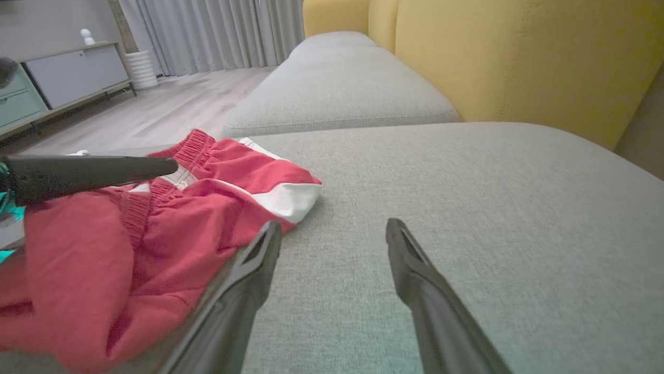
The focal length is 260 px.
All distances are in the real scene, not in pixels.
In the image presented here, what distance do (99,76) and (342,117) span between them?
2724mm

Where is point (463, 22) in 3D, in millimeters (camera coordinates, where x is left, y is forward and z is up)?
(-305, 625, 382)

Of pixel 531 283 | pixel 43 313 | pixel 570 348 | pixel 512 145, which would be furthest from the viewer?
pixel 512 145

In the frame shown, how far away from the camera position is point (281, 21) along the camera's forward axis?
3274 mm

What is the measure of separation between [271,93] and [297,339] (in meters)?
0.659

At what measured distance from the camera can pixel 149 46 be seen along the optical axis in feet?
10.951

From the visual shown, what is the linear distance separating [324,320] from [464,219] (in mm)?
137

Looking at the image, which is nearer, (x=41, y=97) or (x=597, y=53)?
(x=597, y=53)

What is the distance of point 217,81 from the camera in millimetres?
2910

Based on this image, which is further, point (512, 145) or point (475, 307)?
point (512, 145)

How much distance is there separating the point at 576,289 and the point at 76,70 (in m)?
2.992

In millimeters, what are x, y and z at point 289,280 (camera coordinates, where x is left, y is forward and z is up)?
(28, 170, -62)

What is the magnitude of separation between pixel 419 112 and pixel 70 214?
0.572 m

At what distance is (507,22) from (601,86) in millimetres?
210

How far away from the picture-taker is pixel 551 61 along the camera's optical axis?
0.457 metres

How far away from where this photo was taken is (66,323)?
10.4cm

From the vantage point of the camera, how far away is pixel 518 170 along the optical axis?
0.270m

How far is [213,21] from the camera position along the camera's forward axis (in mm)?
3266

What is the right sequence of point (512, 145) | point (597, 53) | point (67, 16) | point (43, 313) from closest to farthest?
point (43, 313)
point (512, 145)
point (597, 53)
point (67, 16)

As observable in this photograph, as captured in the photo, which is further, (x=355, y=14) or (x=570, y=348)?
(x=355, y=14)

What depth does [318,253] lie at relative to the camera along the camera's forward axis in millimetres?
187

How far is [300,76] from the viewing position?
2.616ft

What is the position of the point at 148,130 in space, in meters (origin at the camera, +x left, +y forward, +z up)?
(1.196, 1.704, 0.369)
